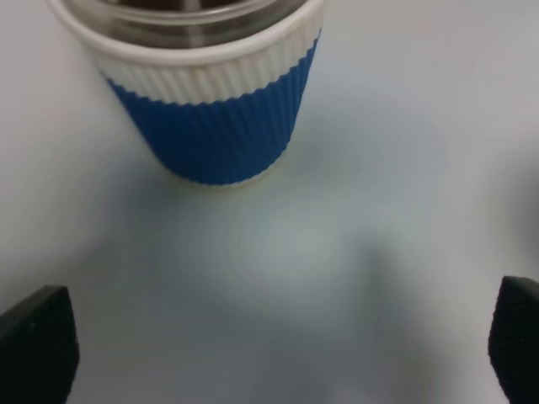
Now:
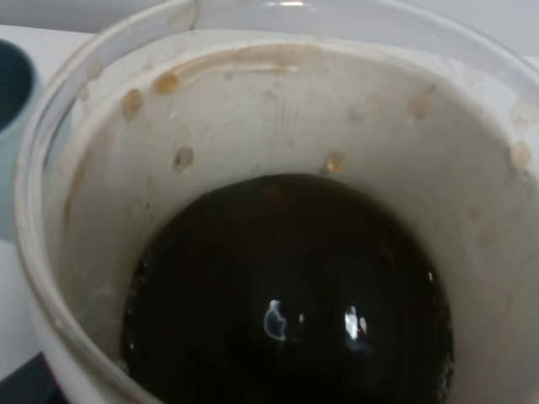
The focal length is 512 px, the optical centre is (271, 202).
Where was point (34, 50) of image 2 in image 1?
out of view
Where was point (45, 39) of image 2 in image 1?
out of view
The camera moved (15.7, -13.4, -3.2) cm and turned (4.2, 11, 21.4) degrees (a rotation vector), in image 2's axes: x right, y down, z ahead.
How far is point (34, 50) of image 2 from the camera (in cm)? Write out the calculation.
In image 1: out of view, so can't triangulate
Depth: about 38.3 cm
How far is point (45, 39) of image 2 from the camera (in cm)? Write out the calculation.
In image 1: out of view, so can't triangulate
Depth: about 39.1 cm
